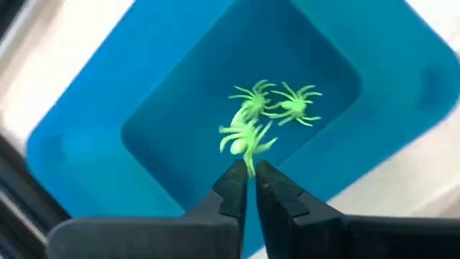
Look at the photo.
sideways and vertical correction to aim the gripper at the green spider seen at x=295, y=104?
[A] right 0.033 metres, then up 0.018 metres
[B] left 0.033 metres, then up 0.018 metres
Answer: [A]
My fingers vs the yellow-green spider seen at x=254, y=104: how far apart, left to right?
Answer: Right 0.006 metres
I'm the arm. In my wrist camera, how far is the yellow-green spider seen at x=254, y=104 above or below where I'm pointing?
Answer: Up 0.017 metres
